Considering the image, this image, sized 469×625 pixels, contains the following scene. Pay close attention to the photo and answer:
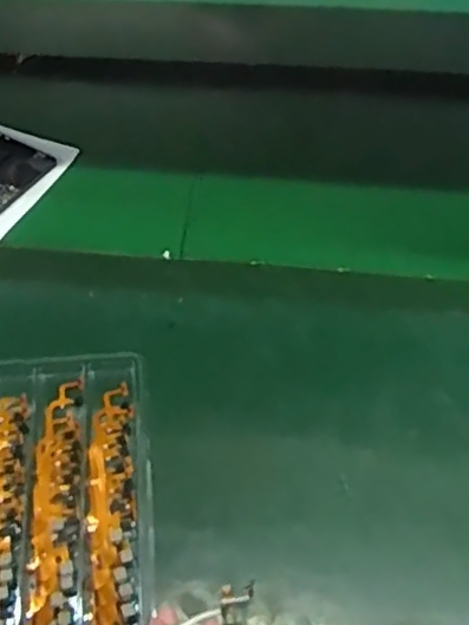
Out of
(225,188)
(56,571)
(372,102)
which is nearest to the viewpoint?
(56,571)

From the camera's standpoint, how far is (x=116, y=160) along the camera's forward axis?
763mm

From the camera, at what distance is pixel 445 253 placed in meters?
0.688

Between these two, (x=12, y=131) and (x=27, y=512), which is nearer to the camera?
(x=27, y=512)

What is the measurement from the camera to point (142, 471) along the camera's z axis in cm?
54.3

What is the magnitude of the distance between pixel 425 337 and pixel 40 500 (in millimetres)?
349

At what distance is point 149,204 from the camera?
0.717 m

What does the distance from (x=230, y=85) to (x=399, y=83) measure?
0.683 feet

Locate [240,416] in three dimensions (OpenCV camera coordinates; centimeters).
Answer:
(0.4, 8.4, 57.2)

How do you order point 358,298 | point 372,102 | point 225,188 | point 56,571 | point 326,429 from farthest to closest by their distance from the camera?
point 372,102 > point 225,188 > point 358,298 > point 326,429 > point 56,571

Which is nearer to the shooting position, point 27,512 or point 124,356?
point 27,512

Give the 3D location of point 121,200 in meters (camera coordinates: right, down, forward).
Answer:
(-0.122, -0.121, 0.719)

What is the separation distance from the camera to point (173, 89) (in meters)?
0.836

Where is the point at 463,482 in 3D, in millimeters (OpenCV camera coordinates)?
(175, 129, 559)

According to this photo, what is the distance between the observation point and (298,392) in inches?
23.06

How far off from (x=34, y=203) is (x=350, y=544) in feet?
1.487

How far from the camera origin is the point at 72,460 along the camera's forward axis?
0.544 m

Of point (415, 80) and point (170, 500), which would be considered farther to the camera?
point (415, 80)

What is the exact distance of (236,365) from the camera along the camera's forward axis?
0.597m

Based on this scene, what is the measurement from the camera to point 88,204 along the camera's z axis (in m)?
0.715

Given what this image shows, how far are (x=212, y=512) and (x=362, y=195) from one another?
36.7 cm

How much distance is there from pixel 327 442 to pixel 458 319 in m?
0.171

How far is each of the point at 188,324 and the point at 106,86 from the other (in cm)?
39.4
